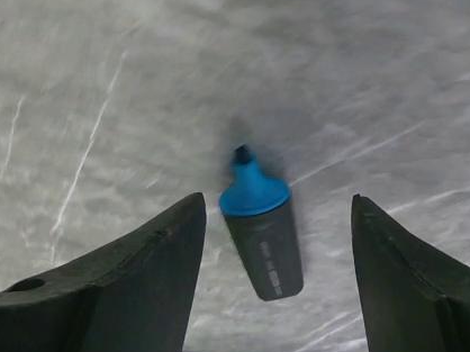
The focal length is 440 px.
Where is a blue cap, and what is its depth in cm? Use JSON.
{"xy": [254, 193], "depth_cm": 16.2}
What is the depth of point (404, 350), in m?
0.077
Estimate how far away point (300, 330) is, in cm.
26.6
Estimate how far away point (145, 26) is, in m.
0.126
